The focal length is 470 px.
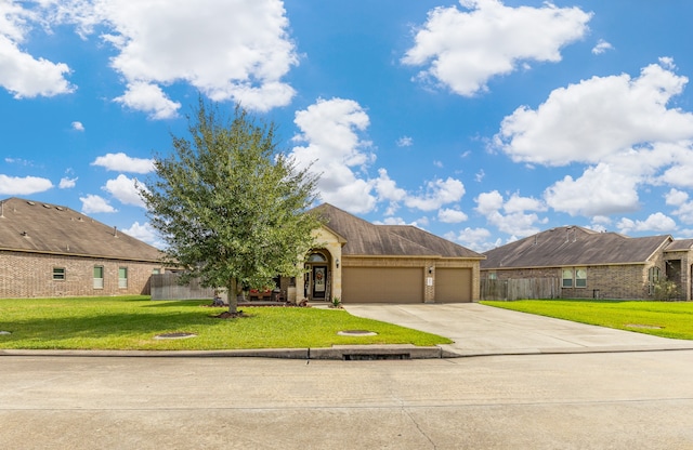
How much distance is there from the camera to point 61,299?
29.3m

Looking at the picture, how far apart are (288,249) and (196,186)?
3.74 m

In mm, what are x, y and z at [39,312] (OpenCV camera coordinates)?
(-11860, 3368, 18297)

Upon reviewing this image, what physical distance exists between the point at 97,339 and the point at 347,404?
789 centimetres

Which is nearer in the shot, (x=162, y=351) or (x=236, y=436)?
(x=236, y=436)

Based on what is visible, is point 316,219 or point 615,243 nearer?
point 316,219

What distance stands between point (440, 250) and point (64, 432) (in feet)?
88.1

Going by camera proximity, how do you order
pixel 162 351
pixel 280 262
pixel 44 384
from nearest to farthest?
pixel 44 384 → pixel 162 351 → pixel 280 262

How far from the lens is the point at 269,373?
26.3 ft

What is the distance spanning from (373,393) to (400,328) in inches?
300

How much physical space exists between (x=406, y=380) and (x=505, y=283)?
94.8 ft

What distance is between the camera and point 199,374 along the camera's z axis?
788cm

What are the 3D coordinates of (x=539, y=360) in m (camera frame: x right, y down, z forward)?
(4.01, 2.82, 9.83)

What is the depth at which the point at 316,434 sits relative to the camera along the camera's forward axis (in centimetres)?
489

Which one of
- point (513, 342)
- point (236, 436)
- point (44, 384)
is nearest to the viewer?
point (236, 436)

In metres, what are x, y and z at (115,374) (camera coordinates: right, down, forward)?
(-3.84, 2.49, 7.86)

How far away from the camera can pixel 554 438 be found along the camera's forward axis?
487cm

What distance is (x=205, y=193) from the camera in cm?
1590

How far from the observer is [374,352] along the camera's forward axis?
983 cm

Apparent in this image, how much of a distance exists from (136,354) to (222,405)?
4730 mm

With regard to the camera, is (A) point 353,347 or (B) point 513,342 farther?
(B) point 513,342

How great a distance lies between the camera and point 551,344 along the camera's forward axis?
38.8 feet

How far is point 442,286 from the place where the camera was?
29.6m
